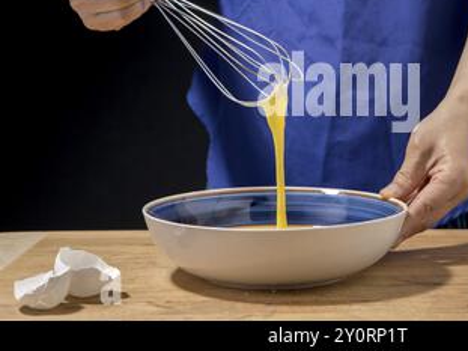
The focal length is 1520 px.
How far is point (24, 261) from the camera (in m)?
1.25
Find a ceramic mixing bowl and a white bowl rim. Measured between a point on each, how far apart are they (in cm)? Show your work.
Ceramic mixing bowl: at (270, 250), depth ≈ 109.8 cm
White bowl rim: at (271, 189), depth ≈ 126.0 cm
Difference in the image plane ≈ 3.7 cm
Depth difference = 126.0 − 109.8 = 16.2 cm
Total distance = √(difference in the image plane² + depth difference²) = √(3.7² + 16.2²) = 16.6 cm
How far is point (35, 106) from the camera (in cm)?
184.1
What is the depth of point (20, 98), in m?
1.84
